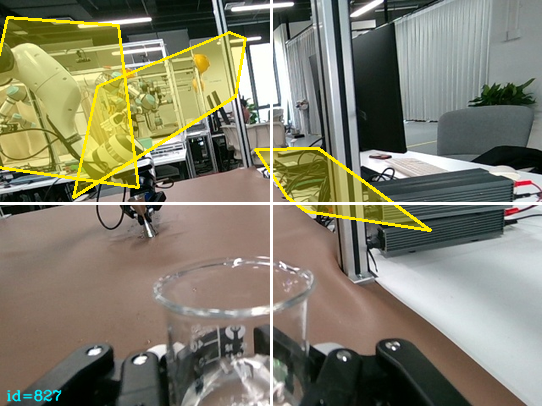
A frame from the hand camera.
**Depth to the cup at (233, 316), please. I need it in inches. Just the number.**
3.8

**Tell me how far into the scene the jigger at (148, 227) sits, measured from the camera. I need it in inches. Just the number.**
36.0

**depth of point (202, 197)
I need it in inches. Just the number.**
49.9

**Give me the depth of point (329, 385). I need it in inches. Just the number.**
4.0

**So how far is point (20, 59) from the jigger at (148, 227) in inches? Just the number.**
21.0

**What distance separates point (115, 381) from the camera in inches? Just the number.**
3.9

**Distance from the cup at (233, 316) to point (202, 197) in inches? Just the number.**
47.3

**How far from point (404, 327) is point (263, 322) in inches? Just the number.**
15.8

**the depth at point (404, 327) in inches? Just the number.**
17.1

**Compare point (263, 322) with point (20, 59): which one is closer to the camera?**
point (263, 322)

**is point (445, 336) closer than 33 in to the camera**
yes

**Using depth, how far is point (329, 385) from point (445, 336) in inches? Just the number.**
15.1

